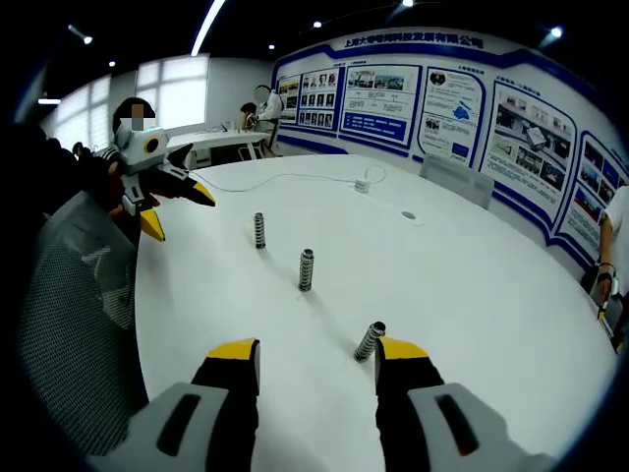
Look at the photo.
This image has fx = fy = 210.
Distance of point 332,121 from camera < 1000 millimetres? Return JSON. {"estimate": false}
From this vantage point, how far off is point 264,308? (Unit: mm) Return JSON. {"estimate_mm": 228}
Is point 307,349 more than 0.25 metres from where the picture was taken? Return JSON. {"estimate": false}
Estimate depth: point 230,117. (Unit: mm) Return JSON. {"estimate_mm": 3641}
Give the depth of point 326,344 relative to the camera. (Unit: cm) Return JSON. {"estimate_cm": 19.8}
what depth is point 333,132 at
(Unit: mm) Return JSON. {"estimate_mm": 2818}
